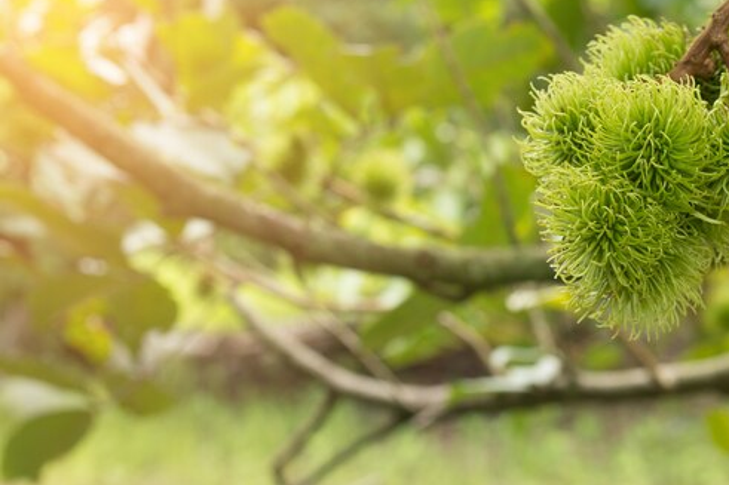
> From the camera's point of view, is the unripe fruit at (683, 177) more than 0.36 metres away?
Yes
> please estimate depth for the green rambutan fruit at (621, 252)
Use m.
0.488 metres
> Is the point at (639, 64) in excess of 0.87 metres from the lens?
No
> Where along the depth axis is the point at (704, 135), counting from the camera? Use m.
0.487 metres
